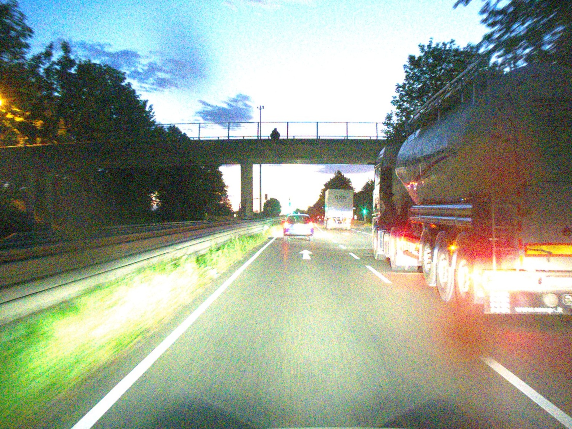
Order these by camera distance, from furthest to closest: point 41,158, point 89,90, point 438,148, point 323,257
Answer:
point 89,90
point 41,158
point 323,257
point 438,148

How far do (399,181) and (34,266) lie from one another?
13759 millimetres

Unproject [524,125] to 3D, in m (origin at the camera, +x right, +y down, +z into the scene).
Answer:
(3.31, -1.19, 7.95)

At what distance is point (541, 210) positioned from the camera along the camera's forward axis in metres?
7.70

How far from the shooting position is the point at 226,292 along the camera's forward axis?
1082 cm

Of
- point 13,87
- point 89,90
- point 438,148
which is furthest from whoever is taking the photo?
point 89,90

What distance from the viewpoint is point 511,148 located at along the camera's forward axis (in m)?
7.79

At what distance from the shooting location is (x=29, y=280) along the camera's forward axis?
557cm

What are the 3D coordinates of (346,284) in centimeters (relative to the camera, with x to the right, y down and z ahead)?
(128, 141, 1223)

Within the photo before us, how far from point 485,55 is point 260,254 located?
43.2 ft

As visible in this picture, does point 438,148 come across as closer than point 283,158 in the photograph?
Yes

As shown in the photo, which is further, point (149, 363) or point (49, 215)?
point (49, 215)

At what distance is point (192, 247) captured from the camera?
13.7 meters

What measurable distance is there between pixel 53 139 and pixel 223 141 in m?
16.7

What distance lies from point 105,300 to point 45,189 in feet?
150

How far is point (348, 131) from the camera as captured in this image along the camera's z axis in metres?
35.2

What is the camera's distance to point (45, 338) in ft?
15.9

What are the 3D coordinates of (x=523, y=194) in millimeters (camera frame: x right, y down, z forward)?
(3338, -269, 8027)

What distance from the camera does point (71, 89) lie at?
49008mm

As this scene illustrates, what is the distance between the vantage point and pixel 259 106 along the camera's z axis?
55.0 metres

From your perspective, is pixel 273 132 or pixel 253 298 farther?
pixel 273 132

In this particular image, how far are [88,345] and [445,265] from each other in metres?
6.85

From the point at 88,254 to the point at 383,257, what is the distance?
12720mm
